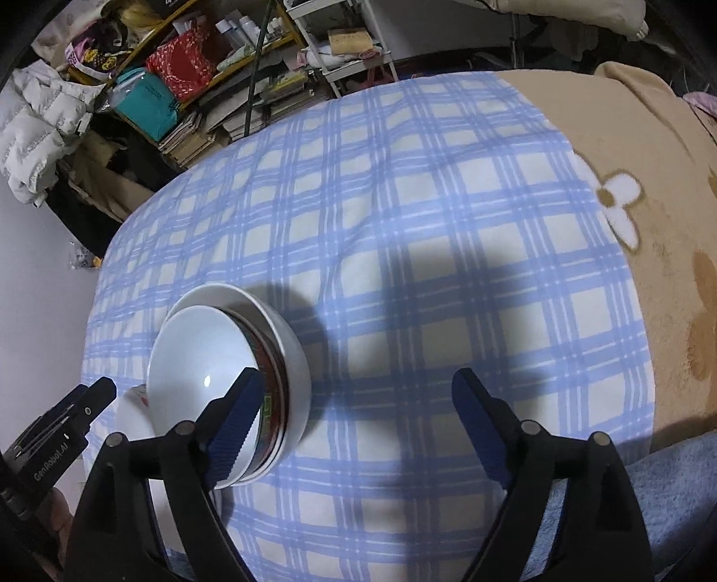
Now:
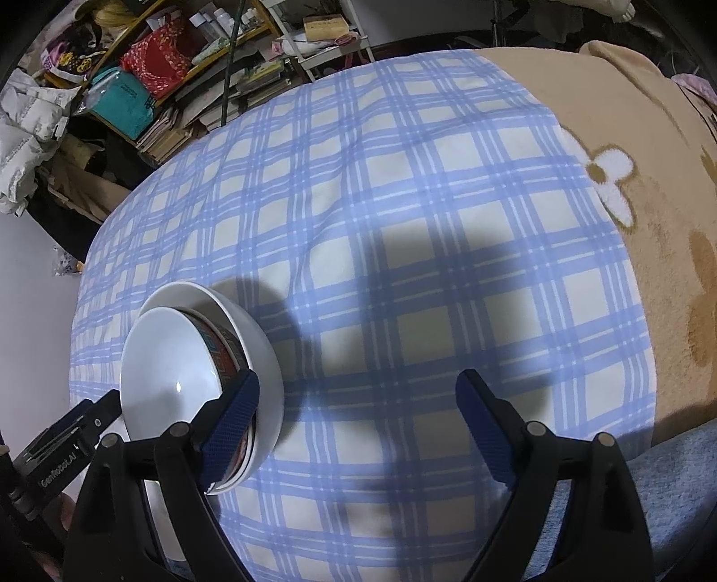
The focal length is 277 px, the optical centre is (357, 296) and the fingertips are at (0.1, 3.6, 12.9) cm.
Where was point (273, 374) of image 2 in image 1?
[303, 375]
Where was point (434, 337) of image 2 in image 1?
[454, 344]
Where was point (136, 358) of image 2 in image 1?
[168, 354]
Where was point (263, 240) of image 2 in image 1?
[295, 249]
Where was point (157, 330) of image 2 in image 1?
[193, 327]
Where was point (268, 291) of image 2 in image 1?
[298, 297]
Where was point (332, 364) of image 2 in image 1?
[358, 367]
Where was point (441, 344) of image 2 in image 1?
[459, 351]
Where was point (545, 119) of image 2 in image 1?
[560, 145]
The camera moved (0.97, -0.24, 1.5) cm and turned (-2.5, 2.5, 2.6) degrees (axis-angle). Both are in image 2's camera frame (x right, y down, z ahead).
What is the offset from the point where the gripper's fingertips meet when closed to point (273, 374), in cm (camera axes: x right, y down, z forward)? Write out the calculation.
In image 1: (303, 375)
Lens distortion: too large to triangulate
Depth ~ 13.9 cm
Right of the camera ~ -4.5 cm
Down from the camera ~ 4.2 cm
Offset = (right, down, depth) - fingertips = (-4.5, 4.2, 13.9) - (0.1, 3.6, 12.9) = (-4.6, 0.6, 1.0) cm
Between the fingers? maybe
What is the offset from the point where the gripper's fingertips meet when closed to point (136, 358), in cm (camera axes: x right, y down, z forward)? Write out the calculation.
In image 1: (168, 354)
Lens distortion: too large to triangulate
Depth ~ 13.9 cm
Right of the camera ~ -14.9 cm
Down from the camera ~ 4.1 cm
Offset = (right, down, depth) - fingertips = (-14.9, 4.1, 13.9) - (0.1, 3.6, 12.9) = (-15.0, 0.5, 1.0) cm
Between the fingers? no
